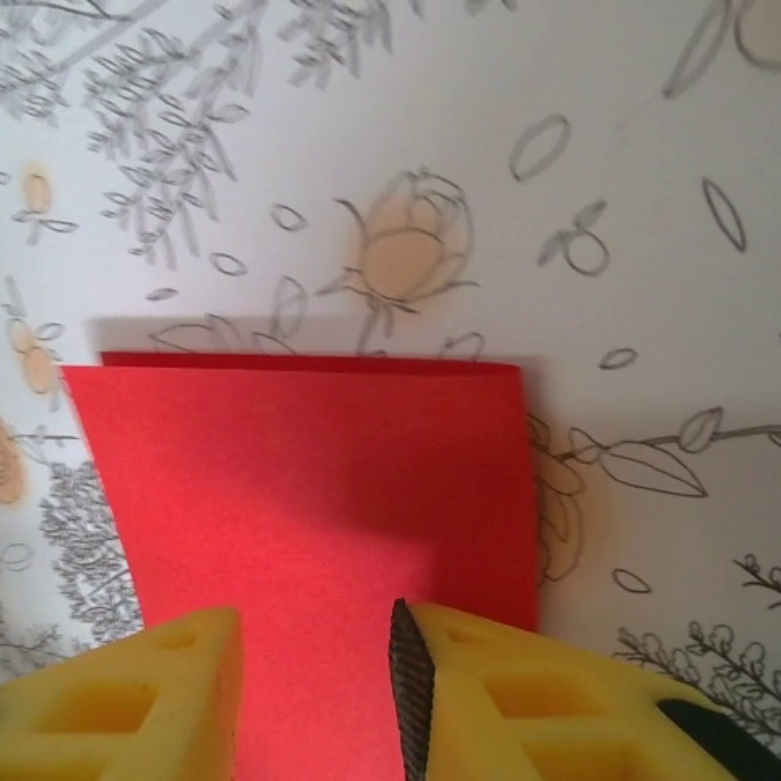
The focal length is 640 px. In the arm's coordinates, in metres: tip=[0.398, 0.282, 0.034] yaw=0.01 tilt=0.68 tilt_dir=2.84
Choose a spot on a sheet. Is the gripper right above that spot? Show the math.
Sheet: pixel (309, 490)
Going straight down, the gripper lands at: (390, 575)
Offset right in the picture: about -0.016 m
Offset up in the picture: about 0.012 m
Picture right, in the arm's axes = (cos(yaw), sin(yaw)) = (cos(0.01), sin(0.01)) = (1.000, 0.010)
Picture up, in the arm's axes = (-sin(yaw), cos(yaw)) = (-0.010, 1.000)
Move = offset right * picture right + offset up * picture up = -0.016 * (1.000, 0.010) + 0.012 * (-0.010, 1.000) = (-0.016, 0.012) m
New position = tip + move = (0.398, 0.282) + (-0.016, 0.012) = (0.382, 0.294) m
Length of the move = sqrt((-0.016)^2 + 0.012^2) = 0.02000 m
Lined up (within 0.02 m)? 0.02000 >= 0.02, so no
